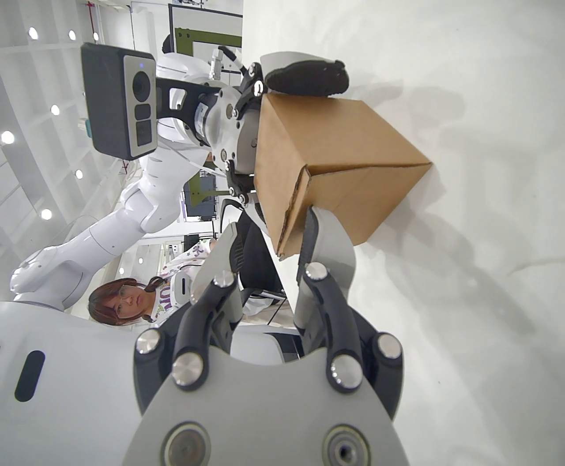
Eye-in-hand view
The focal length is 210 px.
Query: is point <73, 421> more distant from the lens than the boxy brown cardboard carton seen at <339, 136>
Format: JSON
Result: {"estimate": true}
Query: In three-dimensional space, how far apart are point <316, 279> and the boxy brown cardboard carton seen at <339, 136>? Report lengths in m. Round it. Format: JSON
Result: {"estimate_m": 0.08}
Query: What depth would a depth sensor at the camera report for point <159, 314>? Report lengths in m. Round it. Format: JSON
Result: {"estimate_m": 0.89}
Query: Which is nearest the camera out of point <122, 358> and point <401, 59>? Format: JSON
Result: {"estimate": "point <401, 59>"}
